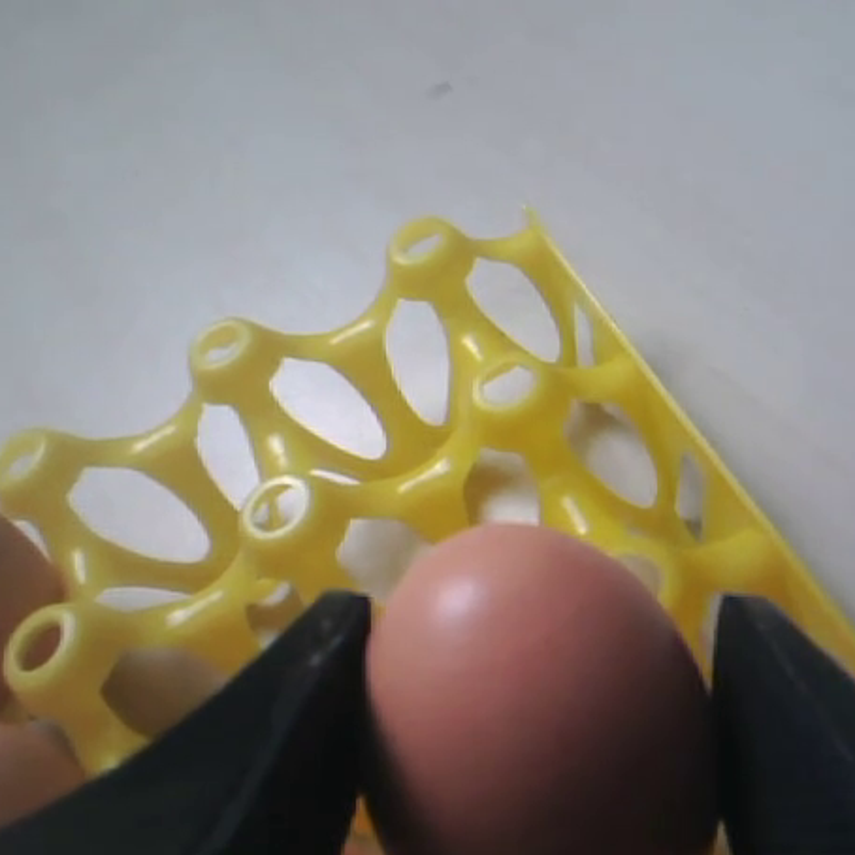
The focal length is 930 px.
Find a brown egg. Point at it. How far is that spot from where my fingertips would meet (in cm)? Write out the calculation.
Where the fingertips would meet: pixel (548, 660), depth ≈ 12.0 cm
Brown egg: pixel (541, 752), depth ≈ 9.5 cm
Ahead = object depth - fingertip depth = 9.5 - 12.0 = -2.5 cm
Right of the fingertips ≈ -0.1 cm
Down from the fingertips ≈ 0.3 cm
Straight-line distance = √(ahead² + right² + down²) = √((-2.5)² + (-0.1)² + 0.3²) = 2.5 cm
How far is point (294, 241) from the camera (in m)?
0.288
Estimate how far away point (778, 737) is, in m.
0.094
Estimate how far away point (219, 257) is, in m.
0.293
